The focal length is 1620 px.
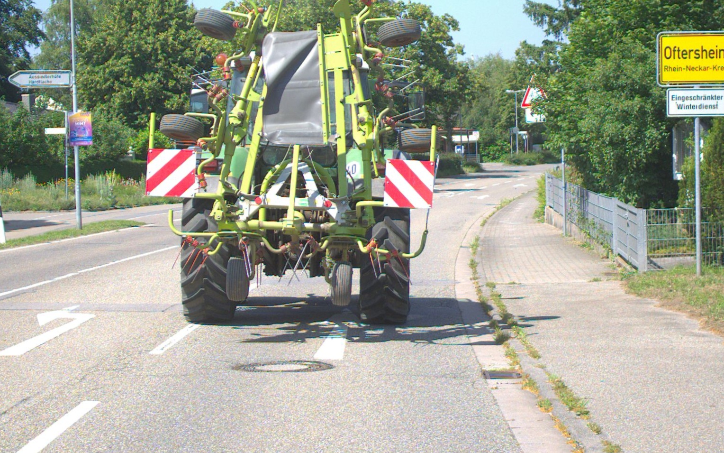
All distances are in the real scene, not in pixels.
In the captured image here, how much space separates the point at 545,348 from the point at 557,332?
152cm

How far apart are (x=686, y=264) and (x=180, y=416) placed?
12318mm

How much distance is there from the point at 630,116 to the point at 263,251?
12.7 metres

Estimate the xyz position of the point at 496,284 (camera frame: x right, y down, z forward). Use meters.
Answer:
(1.84, 0.78, 22.16)

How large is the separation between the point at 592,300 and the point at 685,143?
26.0 ft

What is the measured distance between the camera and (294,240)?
16.2 metres

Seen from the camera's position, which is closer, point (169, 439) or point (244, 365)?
point (169, 439)

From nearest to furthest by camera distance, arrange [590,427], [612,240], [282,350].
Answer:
[590,427] < [282,350] < [612,240]

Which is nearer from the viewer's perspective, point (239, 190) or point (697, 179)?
point (239, 190)

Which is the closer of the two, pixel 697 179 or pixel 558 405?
pixel 558 405

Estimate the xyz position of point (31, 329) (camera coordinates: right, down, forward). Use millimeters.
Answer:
(-3249, 1003, 15939)

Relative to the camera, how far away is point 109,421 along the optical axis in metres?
10.2

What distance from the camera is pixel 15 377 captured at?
483 inches

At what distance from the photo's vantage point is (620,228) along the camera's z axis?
26.8 m

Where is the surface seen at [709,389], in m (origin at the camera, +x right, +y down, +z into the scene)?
(2.40, 1.11, 11.23)

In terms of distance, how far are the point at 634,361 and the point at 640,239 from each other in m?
11.1

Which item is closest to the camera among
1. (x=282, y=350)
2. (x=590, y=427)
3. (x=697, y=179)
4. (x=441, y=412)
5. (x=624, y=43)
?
(x=590, y=427)

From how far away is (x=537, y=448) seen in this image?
9334mm

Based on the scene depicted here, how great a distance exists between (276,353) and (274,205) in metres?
1.29

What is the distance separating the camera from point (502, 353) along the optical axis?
46.9ft

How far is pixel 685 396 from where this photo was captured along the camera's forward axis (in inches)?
430

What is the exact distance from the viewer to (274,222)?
15409mm

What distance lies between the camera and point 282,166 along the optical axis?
53.4 feet
